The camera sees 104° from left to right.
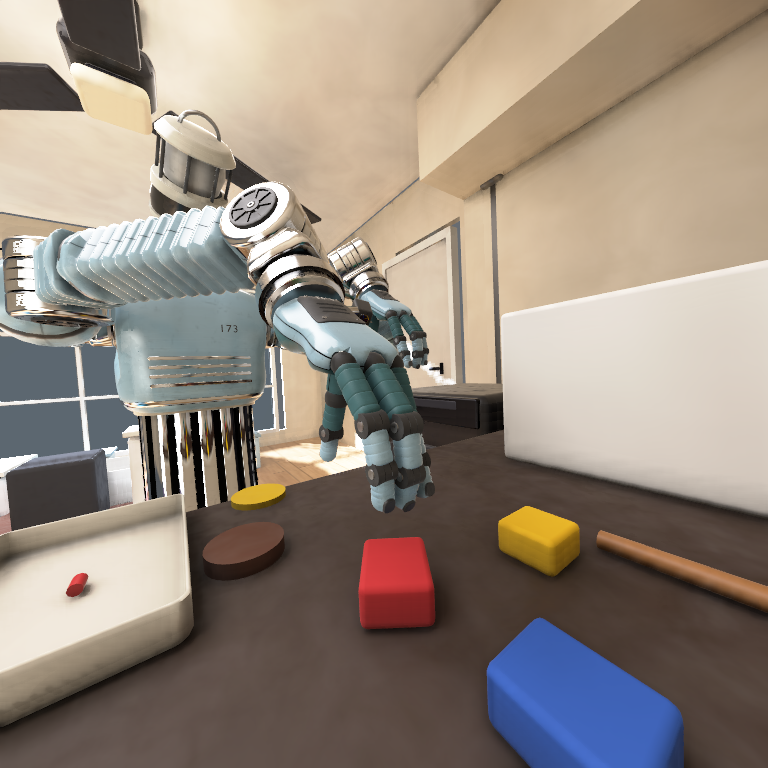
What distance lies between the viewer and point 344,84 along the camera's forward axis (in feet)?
5.82

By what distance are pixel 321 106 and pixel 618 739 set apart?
105.39 inches

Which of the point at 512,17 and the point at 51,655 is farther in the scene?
the point at 512,17

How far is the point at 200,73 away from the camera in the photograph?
1671mm

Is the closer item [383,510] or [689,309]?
[383,510]

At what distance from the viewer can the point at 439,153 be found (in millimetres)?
1750

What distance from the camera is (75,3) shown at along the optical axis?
104.6 cm

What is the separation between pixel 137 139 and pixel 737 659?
3326 mm

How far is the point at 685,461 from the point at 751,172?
4.978ft

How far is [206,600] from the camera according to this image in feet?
0.75

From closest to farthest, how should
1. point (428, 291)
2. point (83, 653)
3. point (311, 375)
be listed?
point (83, 653) < point (428, 291) < point (311, 375)

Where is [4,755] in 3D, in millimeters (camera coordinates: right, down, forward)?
(-176, 172, 138)

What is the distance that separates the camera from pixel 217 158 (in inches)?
23.09

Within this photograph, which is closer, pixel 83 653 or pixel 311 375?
pixel 83 653

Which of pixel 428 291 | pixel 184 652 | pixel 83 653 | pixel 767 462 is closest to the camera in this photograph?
pixel 83 653

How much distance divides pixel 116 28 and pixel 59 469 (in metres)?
2.35

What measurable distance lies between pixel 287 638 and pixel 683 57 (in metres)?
2.18

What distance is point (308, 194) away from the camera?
2844mm

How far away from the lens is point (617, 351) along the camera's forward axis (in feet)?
1.27

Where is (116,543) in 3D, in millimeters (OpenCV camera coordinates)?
(-279, 166, 310)

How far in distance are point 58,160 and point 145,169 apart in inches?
22.36

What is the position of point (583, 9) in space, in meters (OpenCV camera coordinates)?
(0.756, -1.419, 1.127)

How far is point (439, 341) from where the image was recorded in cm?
254.4
